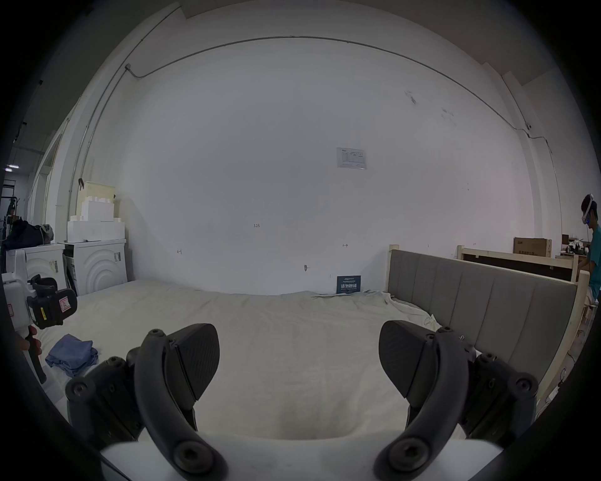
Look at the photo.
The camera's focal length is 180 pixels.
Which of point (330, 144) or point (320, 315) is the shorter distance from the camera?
point (320, 315)
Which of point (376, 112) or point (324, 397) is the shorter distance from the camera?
point (324, 397)
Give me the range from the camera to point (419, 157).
47 in
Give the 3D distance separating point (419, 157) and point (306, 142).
38 in
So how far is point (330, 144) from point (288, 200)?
21 in
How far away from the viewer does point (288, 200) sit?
47 in
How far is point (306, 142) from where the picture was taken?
46 in
